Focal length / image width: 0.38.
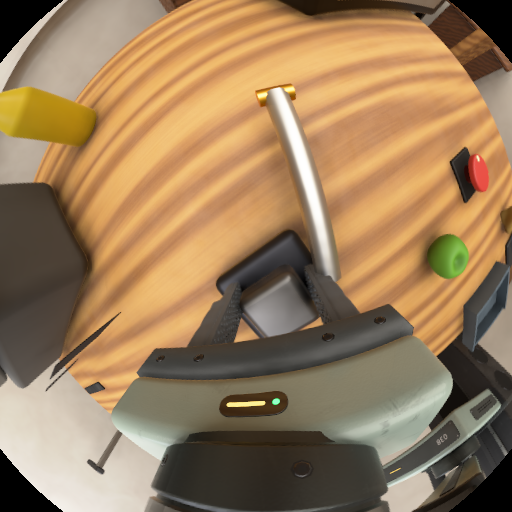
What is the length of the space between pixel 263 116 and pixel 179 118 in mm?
98

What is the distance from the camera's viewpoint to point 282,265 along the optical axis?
0.170 meters

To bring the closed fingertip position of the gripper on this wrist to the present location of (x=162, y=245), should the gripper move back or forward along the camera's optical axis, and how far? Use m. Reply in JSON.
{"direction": "forward", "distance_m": 0.029}

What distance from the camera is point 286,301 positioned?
0.151 m

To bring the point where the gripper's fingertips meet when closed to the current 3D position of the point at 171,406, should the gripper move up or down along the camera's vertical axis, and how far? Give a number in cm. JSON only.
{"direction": "down", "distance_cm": 1.8}

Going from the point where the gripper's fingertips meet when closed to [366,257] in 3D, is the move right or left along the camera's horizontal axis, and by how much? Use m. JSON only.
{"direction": "right", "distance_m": 0.110}

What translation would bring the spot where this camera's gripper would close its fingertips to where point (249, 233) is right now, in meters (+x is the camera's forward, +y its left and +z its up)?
(0.018, 0.024, 0.052)

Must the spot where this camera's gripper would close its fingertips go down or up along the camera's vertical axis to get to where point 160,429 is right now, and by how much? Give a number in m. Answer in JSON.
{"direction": "down", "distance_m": 0.021}

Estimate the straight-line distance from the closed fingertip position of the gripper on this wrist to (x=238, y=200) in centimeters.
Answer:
9.3

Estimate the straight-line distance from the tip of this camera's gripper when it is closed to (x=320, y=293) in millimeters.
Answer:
71

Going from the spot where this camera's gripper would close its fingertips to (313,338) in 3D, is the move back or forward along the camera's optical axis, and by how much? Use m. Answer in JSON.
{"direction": "back", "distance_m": 0.120}

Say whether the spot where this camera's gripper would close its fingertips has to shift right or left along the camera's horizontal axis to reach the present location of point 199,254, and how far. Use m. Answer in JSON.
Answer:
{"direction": "left", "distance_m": 0.081}

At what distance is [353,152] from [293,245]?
0.411 ft

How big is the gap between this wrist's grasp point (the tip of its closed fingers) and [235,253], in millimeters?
56

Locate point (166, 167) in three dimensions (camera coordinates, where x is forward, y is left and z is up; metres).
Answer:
(0.189, 0.103, 0.102)

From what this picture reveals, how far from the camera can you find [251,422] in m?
0.035

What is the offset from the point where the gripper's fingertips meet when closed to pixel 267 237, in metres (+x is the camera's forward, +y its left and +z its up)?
(0.018, 0.005, 0.048)

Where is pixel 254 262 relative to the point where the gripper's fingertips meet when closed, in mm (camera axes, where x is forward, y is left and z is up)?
(-3, 18, 22)

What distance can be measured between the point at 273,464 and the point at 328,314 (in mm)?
81

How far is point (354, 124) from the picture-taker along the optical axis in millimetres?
161
